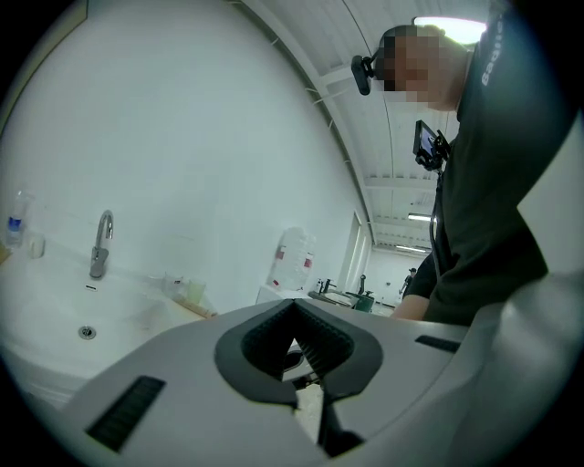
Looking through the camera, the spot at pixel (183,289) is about 0.490 meters away.
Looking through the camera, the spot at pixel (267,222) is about 0.934 meters away.
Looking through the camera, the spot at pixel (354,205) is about 2.545 meters away.
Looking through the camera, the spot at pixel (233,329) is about 0.063 meters away.
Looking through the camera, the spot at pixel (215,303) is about 0.699 meters away.
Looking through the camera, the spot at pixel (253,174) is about 0.792 meters away.
